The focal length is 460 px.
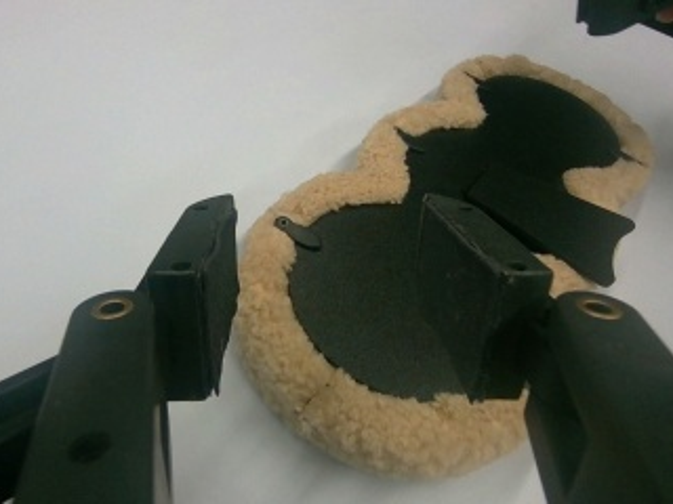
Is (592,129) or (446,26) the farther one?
(446,26)

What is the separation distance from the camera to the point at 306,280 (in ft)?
0.571

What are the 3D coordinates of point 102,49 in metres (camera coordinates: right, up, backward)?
(-0.150, 0.130, -0.280)

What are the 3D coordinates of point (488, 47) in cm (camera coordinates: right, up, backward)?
(12.8, 17.3, -39.5)

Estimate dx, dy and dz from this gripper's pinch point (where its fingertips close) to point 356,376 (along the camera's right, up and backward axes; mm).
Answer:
(11, -47, -47)

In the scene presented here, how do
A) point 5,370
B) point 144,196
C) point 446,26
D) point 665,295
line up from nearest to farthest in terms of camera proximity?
1. point 5,370
2. point 144,196
3. point 665,295
4. point 446,26

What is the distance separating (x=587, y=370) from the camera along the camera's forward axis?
0.067 m

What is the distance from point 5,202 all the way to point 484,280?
0.210m

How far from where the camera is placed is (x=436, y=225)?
0.344 ft

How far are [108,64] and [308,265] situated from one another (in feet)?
0.664

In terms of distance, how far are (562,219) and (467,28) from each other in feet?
0.868

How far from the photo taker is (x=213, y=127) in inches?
10.14

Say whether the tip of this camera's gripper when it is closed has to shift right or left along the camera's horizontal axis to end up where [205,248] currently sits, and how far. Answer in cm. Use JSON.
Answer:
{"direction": "left", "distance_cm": 2.1}

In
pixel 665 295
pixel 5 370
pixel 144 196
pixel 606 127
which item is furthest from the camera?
pixel 606 127

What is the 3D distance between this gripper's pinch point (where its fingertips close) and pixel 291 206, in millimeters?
88

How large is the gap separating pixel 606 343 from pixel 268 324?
0.355 feet

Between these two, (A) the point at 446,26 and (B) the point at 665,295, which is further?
(A) the point at 446,26

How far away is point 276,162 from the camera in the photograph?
0.824 ft

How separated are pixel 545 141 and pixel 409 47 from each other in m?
0.153

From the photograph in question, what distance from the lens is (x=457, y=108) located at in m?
0.265

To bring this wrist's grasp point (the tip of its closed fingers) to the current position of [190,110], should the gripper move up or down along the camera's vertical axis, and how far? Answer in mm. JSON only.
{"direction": "up", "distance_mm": 79}

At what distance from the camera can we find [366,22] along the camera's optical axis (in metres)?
0.379

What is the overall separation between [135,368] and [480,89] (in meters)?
0.281

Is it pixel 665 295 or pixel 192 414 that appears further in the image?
pixel 665 295

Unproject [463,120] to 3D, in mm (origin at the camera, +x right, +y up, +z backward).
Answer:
(70, 73, -261)

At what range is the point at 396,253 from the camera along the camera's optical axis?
19.3 centimetres

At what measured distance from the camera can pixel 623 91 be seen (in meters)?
0.393
